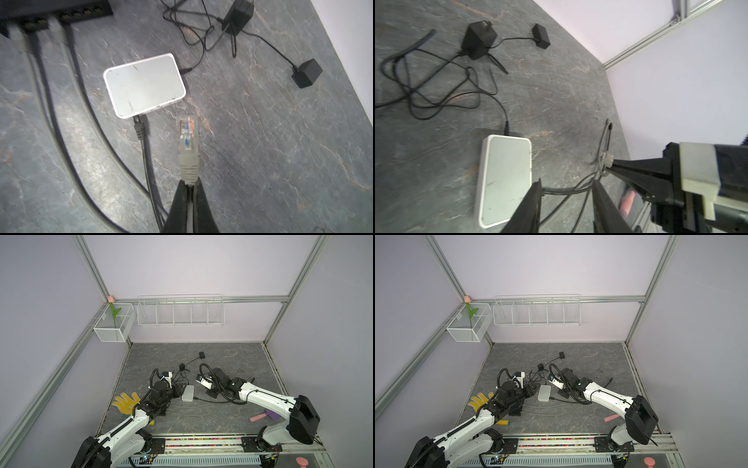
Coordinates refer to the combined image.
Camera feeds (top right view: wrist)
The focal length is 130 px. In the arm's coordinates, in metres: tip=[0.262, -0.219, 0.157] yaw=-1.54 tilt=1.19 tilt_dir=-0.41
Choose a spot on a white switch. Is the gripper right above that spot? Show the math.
White switch: at (506, 181)
Spot straight below the gripper: (491, 194)
Offset right in the image: about 0.016 m
Offset up in the image: about 0.014 m
Image right, in the arm's axes = (cos(yaw), sin(yaw)) = (cos(-1.54), sin(-1.54)) = (0.031, -1.000)
Image up, in the arm's axes = (-sin(yaw), cos(yaw)) = (1.000, 0.031)
Move = offset right * image right + offset up * image up = 0.016 * (0.031, -1.000) + 0.014 * (1.000, 0.031) = (0.014, -0.016) m
New position = tip + move = (0.262, -0.219) + (0.014, -0.016) = (0.276, -0.235) m
Length of the move = sqrt(0.014^2 + (-0.016)^2) = 0.021 m
Lined up (within 0.02 m)? 0.021 >= 0.02, so no
